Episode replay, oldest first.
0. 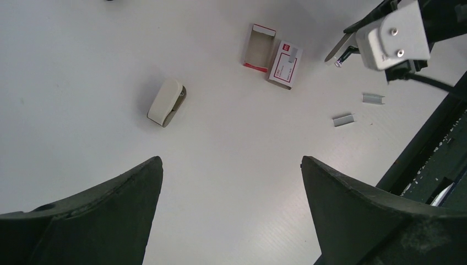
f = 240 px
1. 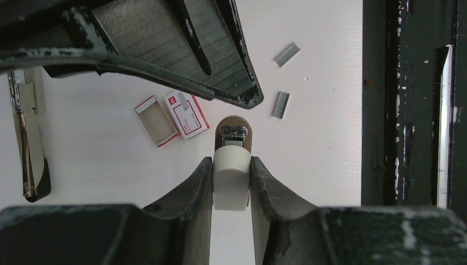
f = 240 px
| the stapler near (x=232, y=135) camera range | 16.5 centimetres |
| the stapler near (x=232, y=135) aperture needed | 1.9 centimetres |
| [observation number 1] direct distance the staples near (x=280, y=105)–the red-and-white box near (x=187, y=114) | 12.9 centimetres |
